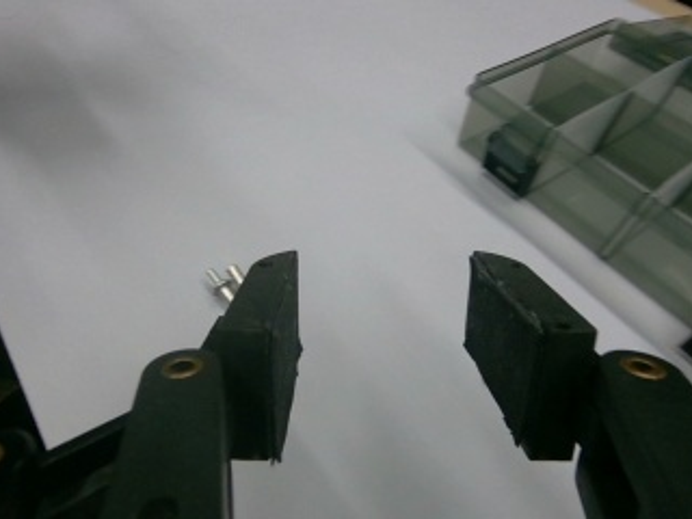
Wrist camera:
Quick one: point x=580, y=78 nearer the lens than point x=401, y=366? No
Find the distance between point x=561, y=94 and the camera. About 262 millimeters
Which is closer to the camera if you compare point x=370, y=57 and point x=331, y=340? Point x=331, y=340
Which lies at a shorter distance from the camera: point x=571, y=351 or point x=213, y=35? Point x=571, y=351
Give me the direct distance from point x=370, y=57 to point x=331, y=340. About 210 millimeters
